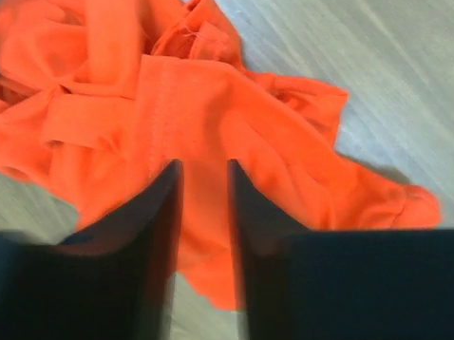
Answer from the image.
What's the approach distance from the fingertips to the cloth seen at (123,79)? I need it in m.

0.08

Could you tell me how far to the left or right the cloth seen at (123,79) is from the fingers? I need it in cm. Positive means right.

-5

